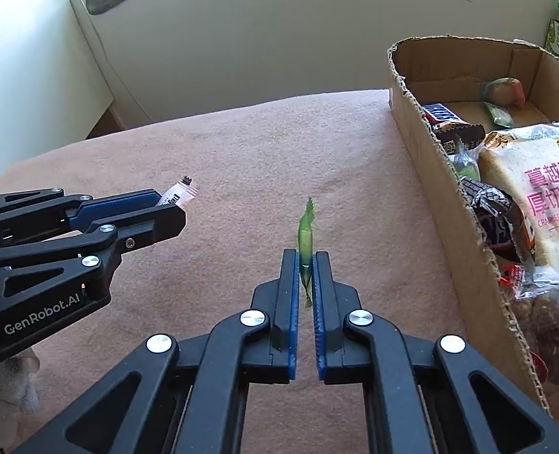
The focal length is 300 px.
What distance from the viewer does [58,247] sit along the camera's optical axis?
9.6cm

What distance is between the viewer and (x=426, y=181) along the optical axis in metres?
0.15

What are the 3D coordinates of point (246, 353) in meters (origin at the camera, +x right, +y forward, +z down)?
(-0.009, 0.075, 0.034)

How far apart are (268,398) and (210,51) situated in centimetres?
66.2

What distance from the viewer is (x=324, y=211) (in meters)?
0.18

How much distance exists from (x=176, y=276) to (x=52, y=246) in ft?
0.30

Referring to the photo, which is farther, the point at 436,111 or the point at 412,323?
the point at 436,111

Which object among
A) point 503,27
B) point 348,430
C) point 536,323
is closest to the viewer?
point 536,323

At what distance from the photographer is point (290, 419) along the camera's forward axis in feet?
0.40

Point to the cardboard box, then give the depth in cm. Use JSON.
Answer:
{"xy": [459, 227], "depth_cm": 10.7}

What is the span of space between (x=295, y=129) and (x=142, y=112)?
2.169ft

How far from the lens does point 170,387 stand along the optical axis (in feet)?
0.21

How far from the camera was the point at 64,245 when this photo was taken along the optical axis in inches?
3.88

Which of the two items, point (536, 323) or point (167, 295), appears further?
point (167, 295)

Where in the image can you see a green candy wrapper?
(305, 234)

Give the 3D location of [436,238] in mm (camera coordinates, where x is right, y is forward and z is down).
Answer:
(90, 156, 9)

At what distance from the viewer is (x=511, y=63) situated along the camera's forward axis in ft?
0.55

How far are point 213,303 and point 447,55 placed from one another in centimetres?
24.3

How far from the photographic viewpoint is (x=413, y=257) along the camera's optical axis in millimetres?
154
